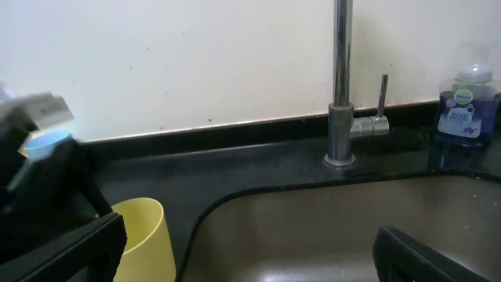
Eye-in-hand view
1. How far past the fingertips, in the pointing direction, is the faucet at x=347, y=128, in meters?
0.286 meters
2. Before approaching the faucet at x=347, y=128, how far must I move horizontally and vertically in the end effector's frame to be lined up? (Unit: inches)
5.6 inches right and 3.4 inches down
